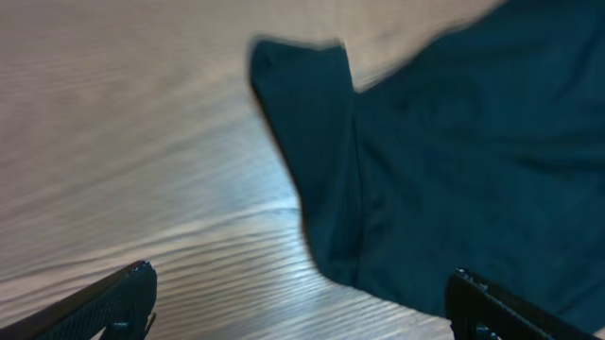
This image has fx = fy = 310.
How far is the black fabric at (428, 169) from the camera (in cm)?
26.5
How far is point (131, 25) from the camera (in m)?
0.250
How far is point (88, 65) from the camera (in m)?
0.237
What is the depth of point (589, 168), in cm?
27.2
